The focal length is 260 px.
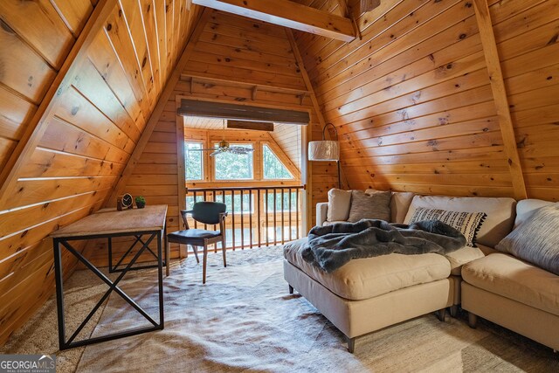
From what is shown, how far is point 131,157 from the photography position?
10.2 ft

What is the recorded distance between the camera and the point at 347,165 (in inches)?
164

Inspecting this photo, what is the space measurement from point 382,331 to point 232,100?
306 cm

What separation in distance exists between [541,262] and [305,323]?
1.59 meters

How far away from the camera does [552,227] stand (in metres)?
1.73

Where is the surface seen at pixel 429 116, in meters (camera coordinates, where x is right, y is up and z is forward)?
(1.50, 0.70, 2.64)

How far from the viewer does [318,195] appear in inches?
165

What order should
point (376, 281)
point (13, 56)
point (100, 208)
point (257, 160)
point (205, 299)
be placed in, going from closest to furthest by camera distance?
1. point (13, 56)
2. point (376, 281)
3. point (205, 299)
4. point (100, 208)
5. point (257, 160)

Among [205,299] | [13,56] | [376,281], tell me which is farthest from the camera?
[205,299]

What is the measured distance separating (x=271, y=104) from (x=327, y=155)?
1156mm

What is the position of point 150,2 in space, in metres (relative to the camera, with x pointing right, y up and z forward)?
(-0.67, 0.96, 1.37)

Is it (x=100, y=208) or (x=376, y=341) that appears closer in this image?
(x=376, y=341)

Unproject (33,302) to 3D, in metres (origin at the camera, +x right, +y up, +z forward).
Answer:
(-1.87, -0.88, 2.01)

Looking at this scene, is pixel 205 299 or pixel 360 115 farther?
pixel 360 115

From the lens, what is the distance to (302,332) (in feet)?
6.00

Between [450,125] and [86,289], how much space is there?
3812 millimetres

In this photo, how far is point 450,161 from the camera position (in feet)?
9.05

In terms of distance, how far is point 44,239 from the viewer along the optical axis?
5.40 ft

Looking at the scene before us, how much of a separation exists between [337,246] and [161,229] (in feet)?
4.03

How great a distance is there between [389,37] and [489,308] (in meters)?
2.37

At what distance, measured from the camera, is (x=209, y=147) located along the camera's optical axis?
20.9ft

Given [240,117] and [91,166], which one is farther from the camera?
[240,117]

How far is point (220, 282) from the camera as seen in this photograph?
270 centimetres
